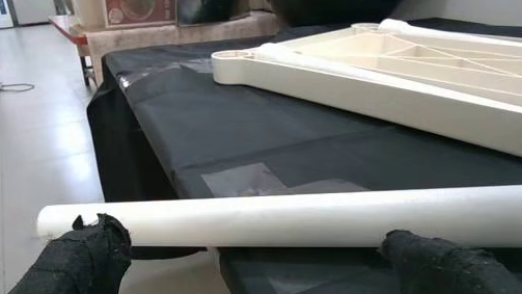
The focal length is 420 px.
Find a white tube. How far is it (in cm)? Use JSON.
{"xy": [506, 215], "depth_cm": 21.2}
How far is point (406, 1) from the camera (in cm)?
100.0
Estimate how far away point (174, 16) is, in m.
1.059
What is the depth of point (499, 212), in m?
0.213
